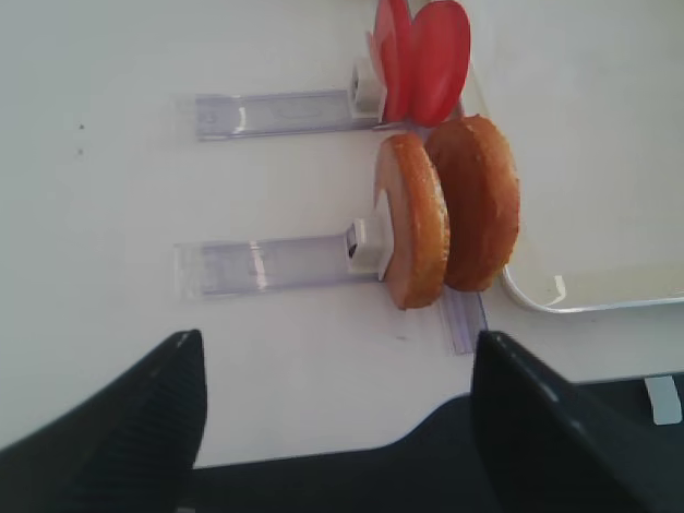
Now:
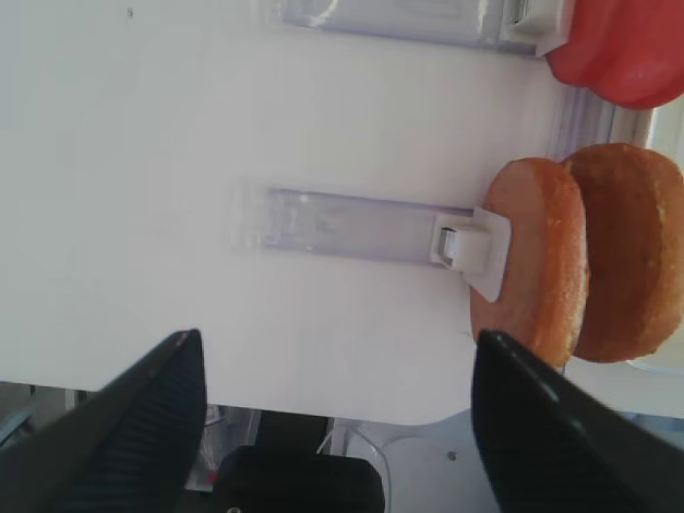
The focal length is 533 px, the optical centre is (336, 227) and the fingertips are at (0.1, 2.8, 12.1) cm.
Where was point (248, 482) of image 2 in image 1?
out of view
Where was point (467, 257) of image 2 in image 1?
[367, 235]
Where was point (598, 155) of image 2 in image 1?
[436, 134]
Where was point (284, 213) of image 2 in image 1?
[218, 265]
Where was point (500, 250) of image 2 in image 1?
[386, 216]
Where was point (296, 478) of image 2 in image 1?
out of view
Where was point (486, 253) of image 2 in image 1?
[380, 227]
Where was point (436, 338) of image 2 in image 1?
[376, 347]
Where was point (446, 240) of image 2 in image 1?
[350, 236]
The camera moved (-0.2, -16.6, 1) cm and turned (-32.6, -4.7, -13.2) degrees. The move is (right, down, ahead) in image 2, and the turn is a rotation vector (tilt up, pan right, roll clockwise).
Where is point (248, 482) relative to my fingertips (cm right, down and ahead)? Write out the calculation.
Match in image 1: out of view, so can't triangulate
Estimated depth ~ 30.0 cm
Right of the camera ~ -4.9 cm
Down from the camera ~ 14.2 cm
Offset = (right, down, depth) - fingertips = (-4.9, 14.2, 30.0) - (0.1, 2.8, 12.1) = (-5.0, 11.4, 17.9) cm
Between the fingers? no
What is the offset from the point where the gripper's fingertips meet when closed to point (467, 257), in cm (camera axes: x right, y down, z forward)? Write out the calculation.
Match in image 1: (367, 235)
Lens distortion: small
Corrected for the turn = (367, 235) rotated by (32.6, 4.7, 13.2) degrees = (458, -86)
Parallax in y = -86 - 257 = -343 px
Pixels from centre = -86 - 227 = -313 px
Depth = (focal length * move down - pixels from centre * move ahead) / parallax = (533 * (-16.6) - (-313) * 1) / (-343) = (-8847.8 - (-313)) / (-343) = -8534.8 / (-343) = 24.9 cm
Right of the camera = (x - centre x) * depth / focal length = (467 - 336) * 24.9 / 533 = 6.1 cm
Down from the camera = (y - centre y) * depth / focal length = (257 - 227) * 24.9 / 533 = 1.4 cm
Offset = (right, down, depth) - fingertips = (6.1, 1.4, 24.9) - (0.1, 2.8, 12.1) = (6.0, -1.4, 12.8) cm
Between the fingers? no
